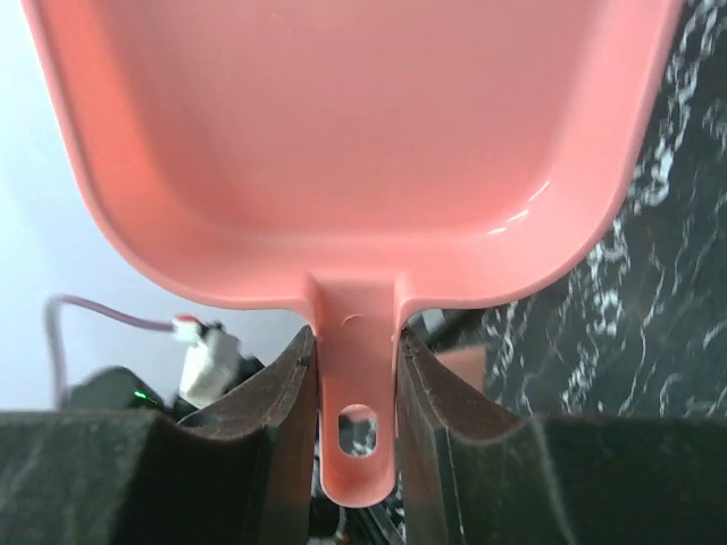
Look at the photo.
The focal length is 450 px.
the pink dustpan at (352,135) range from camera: 0.133 m.
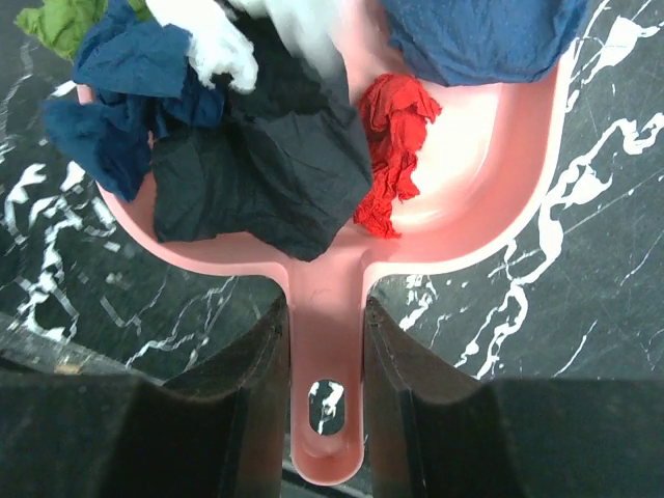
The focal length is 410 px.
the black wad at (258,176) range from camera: 0.121 m.
